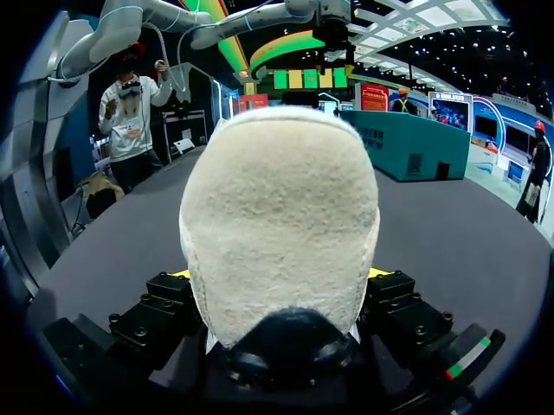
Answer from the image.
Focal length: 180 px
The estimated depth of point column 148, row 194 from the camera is 32 cm.
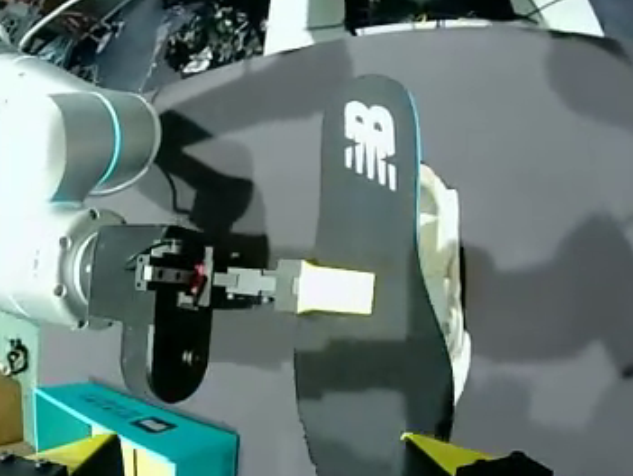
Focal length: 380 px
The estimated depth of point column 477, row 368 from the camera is 40 cm.
